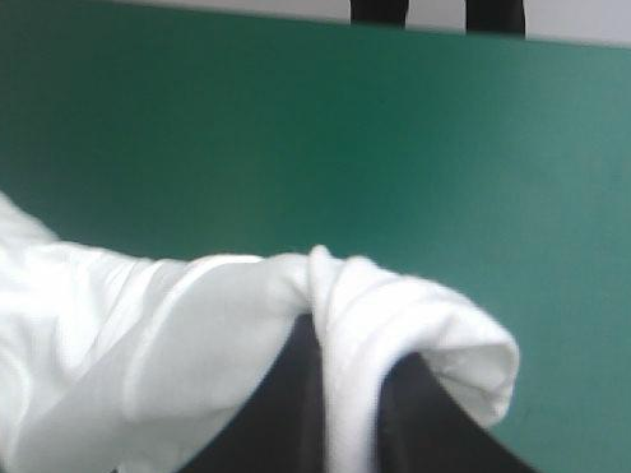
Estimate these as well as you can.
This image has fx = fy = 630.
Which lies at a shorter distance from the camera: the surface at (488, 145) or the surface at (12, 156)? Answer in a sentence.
Checking the surface at (488, 145) against the surface at (12, 156), the one with less depth is the surface at (488, 145).

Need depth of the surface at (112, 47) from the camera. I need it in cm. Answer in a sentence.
The distance between the lens and the surface at (112, 47) is 78.6 cm.

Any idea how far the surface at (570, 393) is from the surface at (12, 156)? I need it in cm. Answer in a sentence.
The 3D distance between the surface at (570, 393) and the surface at (12, 156) comes to 62.3 cm.

